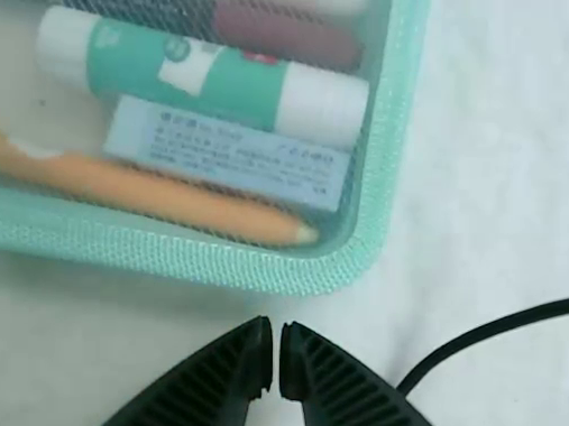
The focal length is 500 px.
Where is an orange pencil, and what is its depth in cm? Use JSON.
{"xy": [130, 196], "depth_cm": 15.4}
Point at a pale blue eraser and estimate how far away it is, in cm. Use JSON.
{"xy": [225, 151], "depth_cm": 16.1}
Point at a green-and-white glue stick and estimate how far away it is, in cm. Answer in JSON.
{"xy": [202, 76], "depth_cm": 15.6}
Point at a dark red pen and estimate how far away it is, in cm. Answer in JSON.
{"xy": [288, 34], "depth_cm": 17.2}
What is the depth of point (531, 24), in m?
0.211
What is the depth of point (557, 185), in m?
0.203
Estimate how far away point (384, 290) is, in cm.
18.6
